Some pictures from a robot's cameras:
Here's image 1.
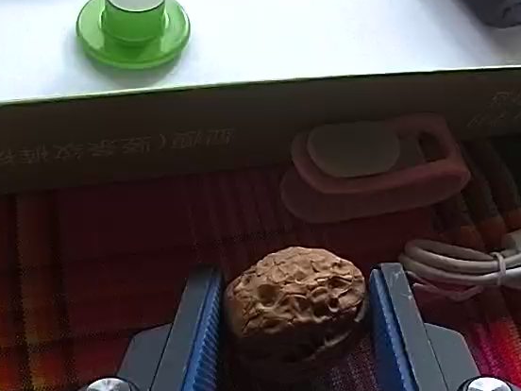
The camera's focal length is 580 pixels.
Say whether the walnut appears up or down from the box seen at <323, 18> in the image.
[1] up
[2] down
[2]

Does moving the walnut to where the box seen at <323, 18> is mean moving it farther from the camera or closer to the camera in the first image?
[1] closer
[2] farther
[2]

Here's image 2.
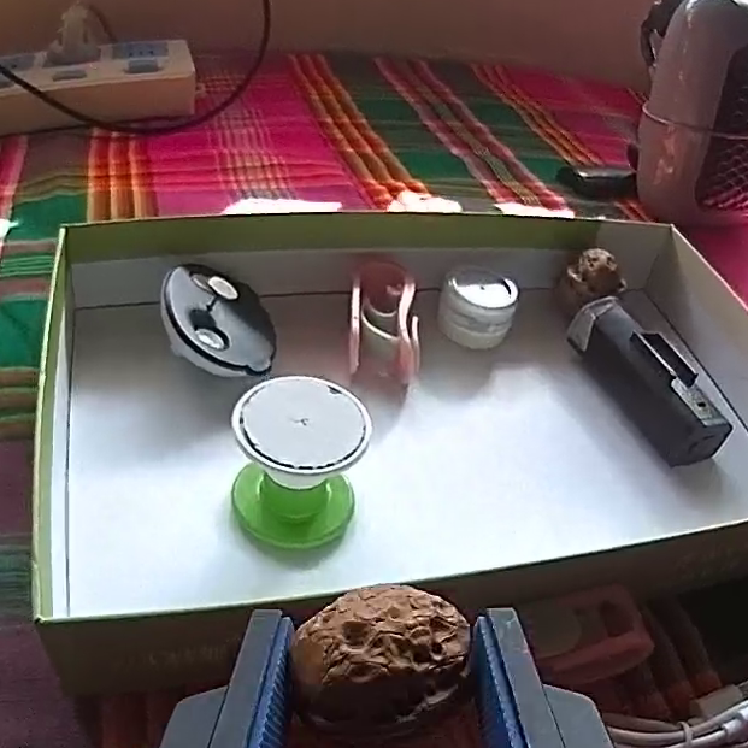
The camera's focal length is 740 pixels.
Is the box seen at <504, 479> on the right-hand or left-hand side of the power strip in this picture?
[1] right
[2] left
[1]

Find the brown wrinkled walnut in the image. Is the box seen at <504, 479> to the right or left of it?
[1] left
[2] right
[2]

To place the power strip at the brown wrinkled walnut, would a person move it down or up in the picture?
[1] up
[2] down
[2]

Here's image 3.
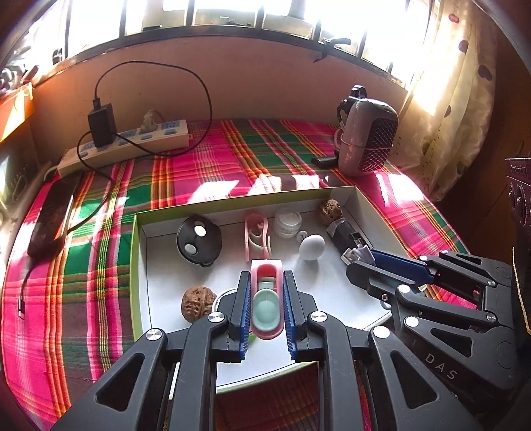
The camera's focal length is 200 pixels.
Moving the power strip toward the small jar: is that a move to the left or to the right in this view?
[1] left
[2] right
[2]

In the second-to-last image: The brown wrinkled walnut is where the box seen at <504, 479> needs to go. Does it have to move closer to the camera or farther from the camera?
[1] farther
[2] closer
[2]

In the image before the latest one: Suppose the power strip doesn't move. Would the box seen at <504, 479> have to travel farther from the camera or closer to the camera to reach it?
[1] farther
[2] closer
[1]

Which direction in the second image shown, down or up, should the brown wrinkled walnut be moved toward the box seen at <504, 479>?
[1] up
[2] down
[1]

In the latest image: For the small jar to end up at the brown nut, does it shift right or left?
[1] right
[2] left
[2]

